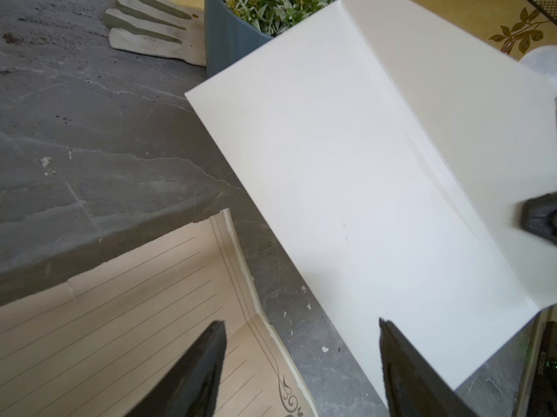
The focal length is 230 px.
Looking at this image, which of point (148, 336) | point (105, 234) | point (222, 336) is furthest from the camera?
point (105, 234)

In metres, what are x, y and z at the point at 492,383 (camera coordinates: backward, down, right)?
(-0.274, 0.204, 0.268)

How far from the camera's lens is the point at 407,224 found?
13.7 centimetres

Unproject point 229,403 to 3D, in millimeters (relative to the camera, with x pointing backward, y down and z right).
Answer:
(-183, 137, -35)

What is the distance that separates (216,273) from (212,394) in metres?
0.113

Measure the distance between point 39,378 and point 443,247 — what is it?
242mm

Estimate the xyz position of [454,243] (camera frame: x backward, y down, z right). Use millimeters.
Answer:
(-139, 20, 112)

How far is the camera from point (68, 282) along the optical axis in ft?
0.463

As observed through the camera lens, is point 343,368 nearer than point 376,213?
No

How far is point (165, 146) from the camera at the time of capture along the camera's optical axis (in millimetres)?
264

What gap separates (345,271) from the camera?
0.440ft

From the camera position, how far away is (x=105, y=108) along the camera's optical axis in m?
0.261

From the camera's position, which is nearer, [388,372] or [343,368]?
[388,372]

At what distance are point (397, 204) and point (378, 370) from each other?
0.091m

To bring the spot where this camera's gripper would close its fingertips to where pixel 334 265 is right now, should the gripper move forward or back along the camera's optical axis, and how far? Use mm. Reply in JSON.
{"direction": "forward", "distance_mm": 38}

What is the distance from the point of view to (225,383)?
0.616 feet

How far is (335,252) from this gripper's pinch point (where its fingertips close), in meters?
0.051

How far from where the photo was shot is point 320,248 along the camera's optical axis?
0.435ft

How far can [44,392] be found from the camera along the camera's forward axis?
0.144 m

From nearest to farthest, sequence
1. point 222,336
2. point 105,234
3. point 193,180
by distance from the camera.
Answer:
1. point 222,336
2. point 105,234
3. point 193,180

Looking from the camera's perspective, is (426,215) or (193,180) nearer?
(426,215)

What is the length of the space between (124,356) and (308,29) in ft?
0.748

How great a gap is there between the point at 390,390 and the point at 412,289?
2.82 inches

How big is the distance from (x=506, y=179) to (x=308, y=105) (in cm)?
13.2

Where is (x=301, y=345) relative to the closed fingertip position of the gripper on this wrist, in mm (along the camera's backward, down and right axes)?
(-123, 72, 14)

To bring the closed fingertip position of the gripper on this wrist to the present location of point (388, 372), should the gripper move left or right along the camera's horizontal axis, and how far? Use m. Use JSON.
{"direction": "right", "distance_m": 0.031}

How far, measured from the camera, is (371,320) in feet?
0.440
